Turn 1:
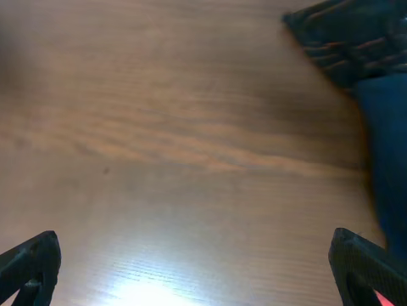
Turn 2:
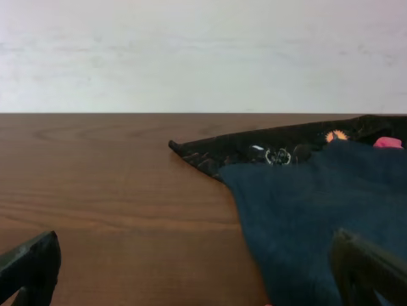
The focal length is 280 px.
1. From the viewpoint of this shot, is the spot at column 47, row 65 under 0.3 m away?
No
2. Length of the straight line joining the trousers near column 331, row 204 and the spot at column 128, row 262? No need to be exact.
0.23 m
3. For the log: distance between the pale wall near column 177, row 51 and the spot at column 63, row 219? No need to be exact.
0.37 m
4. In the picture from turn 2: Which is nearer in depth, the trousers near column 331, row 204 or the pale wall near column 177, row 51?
The trousers
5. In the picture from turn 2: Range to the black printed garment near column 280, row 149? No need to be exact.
0.46 m
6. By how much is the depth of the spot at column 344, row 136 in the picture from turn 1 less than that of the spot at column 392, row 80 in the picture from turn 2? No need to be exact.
0.26 m
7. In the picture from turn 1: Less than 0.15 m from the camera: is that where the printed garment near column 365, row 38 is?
No
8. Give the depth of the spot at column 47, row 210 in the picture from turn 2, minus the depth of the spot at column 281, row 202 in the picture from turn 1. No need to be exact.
0.05 m
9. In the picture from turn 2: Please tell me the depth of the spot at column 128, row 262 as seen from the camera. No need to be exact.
0.29 m
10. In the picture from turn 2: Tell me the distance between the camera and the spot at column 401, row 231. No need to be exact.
0.25 m
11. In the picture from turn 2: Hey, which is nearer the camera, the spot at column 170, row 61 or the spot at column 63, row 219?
The spot at column 63, row 219
